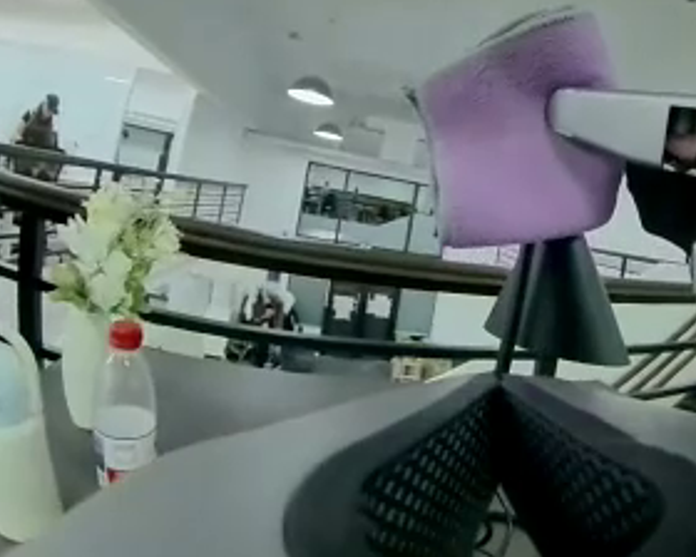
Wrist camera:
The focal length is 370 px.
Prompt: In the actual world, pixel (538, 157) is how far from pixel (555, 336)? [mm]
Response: 153 millimetres

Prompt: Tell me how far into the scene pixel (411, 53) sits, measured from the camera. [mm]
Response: 4101 millimetres

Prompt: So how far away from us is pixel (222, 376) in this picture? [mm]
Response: 798 millimetres

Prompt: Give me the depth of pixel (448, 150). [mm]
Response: 201 millimetres

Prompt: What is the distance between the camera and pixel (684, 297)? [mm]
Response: 925 millimetres

